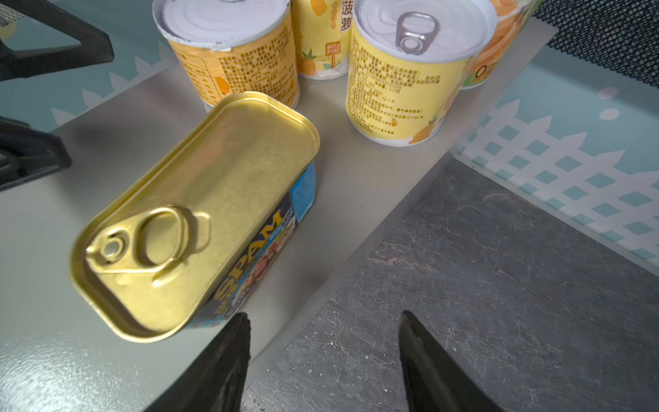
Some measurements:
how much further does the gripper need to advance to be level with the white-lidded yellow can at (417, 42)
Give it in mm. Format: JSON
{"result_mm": 74}

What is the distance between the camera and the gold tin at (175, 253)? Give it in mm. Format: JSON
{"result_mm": 82}

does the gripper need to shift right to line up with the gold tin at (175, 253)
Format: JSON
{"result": false}

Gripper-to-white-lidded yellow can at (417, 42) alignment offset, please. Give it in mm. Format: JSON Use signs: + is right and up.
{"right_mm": 49, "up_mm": 100}

